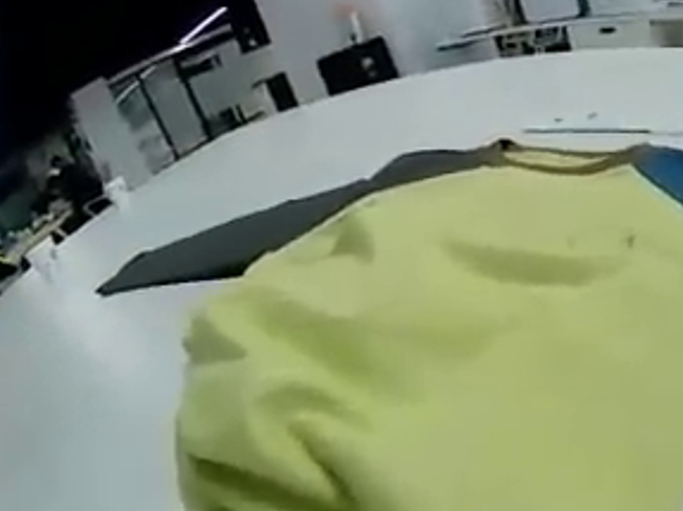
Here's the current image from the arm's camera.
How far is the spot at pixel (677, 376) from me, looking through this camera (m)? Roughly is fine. 0.13 metres
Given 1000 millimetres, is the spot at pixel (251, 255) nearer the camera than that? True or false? True
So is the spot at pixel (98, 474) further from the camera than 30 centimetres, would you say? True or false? False
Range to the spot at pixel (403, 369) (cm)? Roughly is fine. 17 centimetres
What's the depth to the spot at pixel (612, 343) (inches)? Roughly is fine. 6 inches
